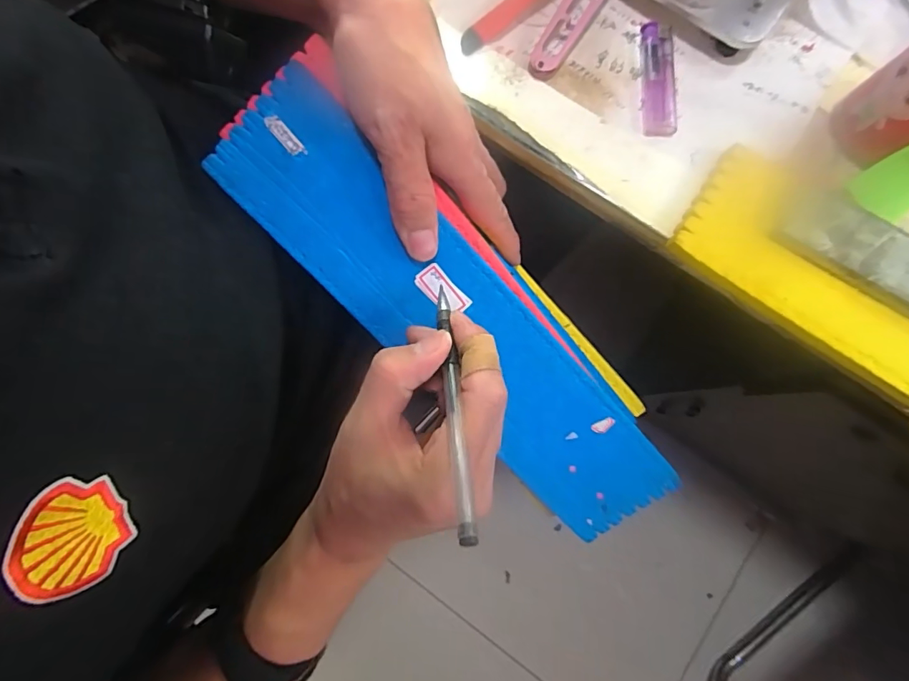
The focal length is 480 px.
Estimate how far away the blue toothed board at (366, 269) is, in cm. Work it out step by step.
Endpoints: (247, 106), (650, 502)
Physical size ≈ 34.1 cm
Apparent size = sqrt((650 - 247)^2 + (502 - 106)^2) = 565 px
Distance from the camera = focal length * physical size / apparent size = 480 * 34.1 / 565 = 29.0 cm
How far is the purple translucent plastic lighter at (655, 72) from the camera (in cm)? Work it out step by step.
Endpoints: (655, 21), (660, 137)
Physical size ≈ 7.4 cm
Apparent size = sqrt((660 - 655)^2 + (137 - 21)^2) = 116 px
Distance from the camera = focal length * physical size / apparent size = 480 * 7.4 / 116 = 30.6 cm
